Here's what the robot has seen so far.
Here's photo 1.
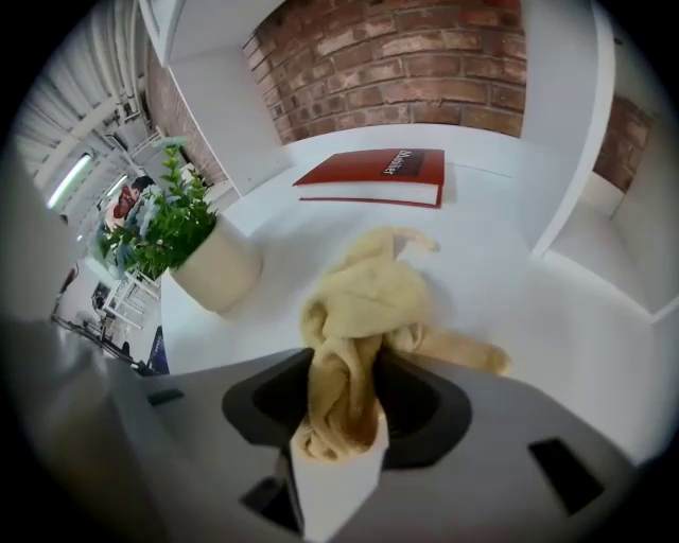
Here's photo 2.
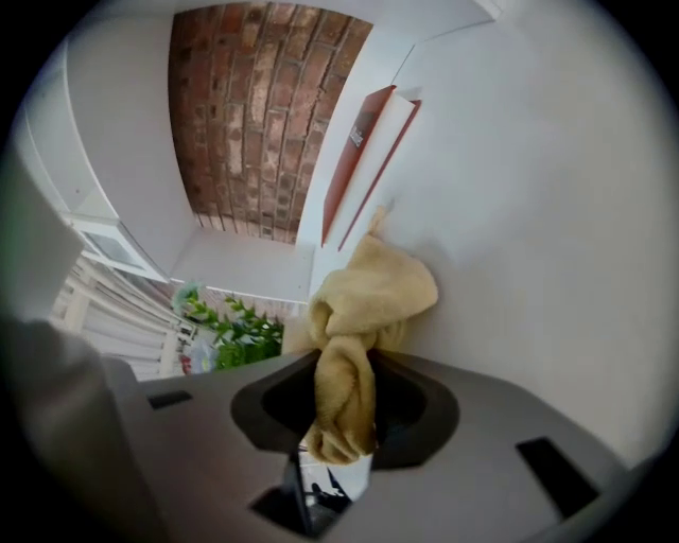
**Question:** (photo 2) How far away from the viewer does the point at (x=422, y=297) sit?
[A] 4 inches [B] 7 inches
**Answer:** A

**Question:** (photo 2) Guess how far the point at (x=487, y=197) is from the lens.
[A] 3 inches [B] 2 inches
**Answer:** A

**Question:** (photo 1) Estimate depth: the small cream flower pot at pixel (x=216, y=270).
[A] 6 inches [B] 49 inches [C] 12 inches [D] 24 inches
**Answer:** A

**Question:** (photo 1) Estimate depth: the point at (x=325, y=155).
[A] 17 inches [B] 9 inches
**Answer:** A

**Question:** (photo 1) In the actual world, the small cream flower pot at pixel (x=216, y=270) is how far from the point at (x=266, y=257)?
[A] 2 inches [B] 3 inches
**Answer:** B

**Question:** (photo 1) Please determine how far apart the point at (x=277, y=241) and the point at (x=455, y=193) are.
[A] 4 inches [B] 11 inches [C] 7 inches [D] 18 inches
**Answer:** B

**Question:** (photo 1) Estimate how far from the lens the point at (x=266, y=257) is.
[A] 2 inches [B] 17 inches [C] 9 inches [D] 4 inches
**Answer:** C

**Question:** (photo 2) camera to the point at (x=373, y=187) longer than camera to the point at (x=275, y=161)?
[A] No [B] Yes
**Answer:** A

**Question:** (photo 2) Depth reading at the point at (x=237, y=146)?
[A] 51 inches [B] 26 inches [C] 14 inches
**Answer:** C

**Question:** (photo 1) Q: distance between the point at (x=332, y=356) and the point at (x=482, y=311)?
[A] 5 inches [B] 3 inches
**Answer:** A

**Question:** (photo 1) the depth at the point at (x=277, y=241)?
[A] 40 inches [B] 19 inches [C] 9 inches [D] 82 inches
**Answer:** C

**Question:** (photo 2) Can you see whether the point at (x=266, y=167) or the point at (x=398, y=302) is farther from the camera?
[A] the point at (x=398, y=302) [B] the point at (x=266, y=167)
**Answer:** B

